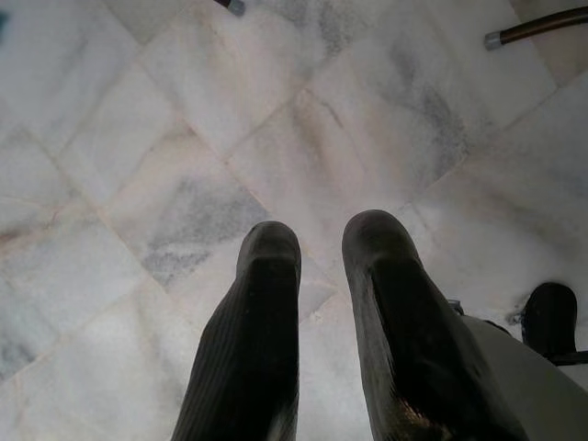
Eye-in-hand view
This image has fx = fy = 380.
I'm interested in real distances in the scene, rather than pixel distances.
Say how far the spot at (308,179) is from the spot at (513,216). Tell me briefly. Roughly 0.35 metres in a straight line.
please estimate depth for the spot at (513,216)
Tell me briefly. About 0.61 metres from the camera.
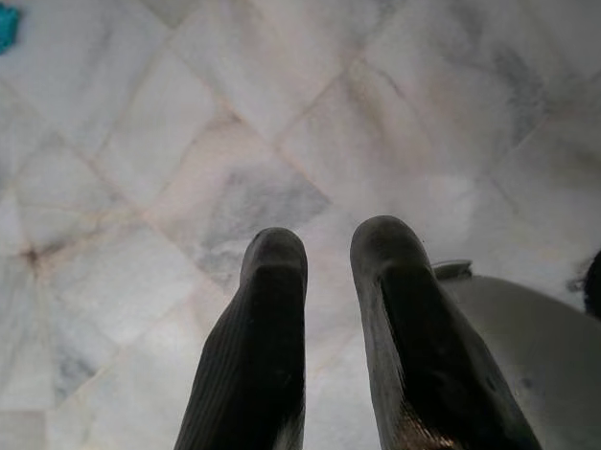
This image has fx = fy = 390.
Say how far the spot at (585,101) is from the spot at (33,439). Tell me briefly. Roughly 1.17 metres in a straight line.
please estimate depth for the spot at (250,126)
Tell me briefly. About 0.66 metres from the camera.
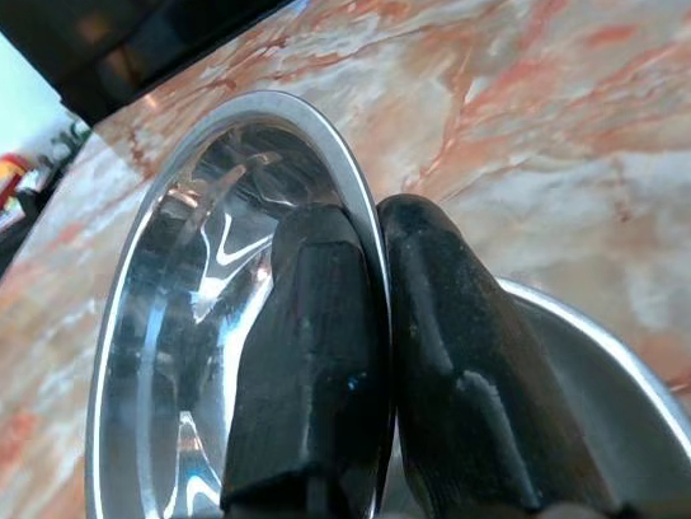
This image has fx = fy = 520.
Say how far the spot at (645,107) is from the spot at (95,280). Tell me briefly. Roughly 0.41 metres in a straight line.
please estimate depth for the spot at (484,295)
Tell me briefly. About 0.07 metres from the camera.
